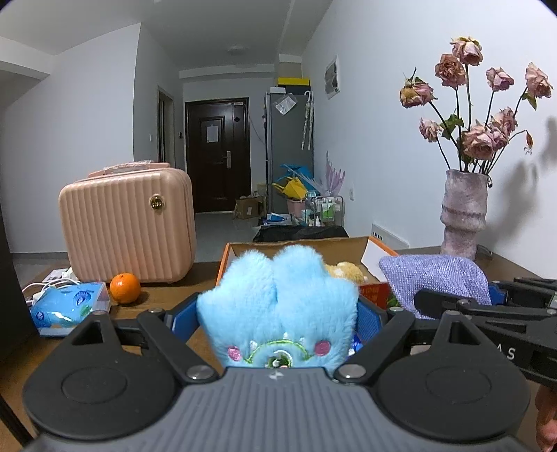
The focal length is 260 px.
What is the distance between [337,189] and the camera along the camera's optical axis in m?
2.237

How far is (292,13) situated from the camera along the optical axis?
200.2 centimetres

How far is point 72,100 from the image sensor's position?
78.33 inches

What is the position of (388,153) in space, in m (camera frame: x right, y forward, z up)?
(0.627, 1.329, 0.446)

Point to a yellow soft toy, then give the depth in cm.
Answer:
(345, 269), 44.8 cm

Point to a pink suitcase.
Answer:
(127, 223)

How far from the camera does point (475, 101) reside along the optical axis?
2.003ft

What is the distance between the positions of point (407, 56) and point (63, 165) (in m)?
3.341

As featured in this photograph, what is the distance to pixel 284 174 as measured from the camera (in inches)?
114.35

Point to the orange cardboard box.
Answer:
[374,290]

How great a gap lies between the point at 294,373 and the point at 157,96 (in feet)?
12.261

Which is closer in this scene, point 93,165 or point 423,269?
point 423,269

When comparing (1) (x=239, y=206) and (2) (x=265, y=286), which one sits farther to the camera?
(1) (x=239, y=206)

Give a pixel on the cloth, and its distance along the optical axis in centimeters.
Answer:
(435,278), 16.6 centimeters

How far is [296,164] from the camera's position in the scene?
3.008 meters

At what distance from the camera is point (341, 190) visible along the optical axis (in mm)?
2138

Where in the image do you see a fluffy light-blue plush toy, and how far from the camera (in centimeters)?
(279,303), 12.6 centimeters

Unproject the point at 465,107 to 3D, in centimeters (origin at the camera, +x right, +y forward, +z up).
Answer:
(66.6, 66.0, 44.3)

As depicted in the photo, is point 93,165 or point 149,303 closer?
point 149,303

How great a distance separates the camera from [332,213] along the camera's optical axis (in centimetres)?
198.9

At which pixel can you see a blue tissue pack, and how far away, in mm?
(66, 308), 303 mm

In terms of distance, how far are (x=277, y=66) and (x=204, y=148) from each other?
6.523ft

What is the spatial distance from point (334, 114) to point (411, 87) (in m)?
1.956
